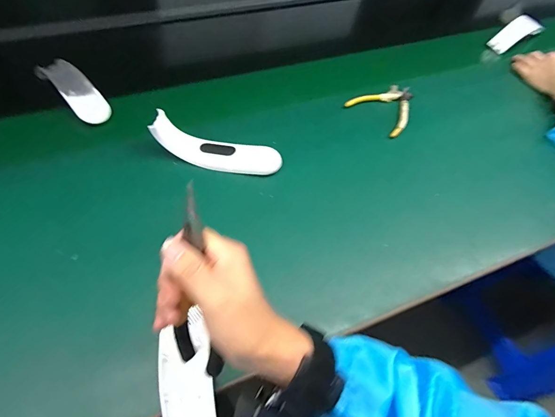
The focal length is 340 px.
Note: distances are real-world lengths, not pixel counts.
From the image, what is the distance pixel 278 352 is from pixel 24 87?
3.800 feet

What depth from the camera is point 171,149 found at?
491mm

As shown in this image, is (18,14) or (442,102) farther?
(18,14)

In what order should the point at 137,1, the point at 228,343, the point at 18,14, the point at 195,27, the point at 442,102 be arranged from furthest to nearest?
the point at 195,27 > the point at 137,1 > the point at 18,14 > the point at 442,102 > the point at 228,343

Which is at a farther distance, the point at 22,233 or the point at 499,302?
the point at 499,302

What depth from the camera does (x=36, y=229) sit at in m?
0.561

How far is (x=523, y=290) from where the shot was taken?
3.322ft

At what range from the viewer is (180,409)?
32.3 cm

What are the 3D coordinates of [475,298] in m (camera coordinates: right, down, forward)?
(0.576, 0.261, 1.086)

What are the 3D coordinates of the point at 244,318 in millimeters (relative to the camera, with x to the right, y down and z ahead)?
(-24, 76, 241)

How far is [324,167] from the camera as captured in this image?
0.578 metres

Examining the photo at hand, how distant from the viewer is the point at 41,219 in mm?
563

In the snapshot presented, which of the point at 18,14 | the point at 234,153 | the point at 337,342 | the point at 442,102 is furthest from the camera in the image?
the point at 18,14

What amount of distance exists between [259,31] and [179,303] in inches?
70.46

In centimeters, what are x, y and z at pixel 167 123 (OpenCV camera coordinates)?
(-16.8, -12.9, 49.5)

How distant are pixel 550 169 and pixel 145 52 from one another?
1570 mm

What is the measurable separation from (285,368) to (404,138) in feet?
1.605

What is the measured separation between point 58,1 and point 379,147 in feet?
3.773

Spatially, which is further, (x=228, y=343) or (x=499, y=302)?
(x=499, y=302)

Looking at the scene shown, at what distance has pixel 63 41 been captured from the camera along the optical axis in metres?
1.191

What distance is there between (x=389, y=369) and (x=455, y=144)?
0.490m

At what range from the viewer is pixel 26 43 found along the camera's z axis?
0.777 metres

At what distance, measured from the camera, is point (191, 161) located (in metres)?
0.507
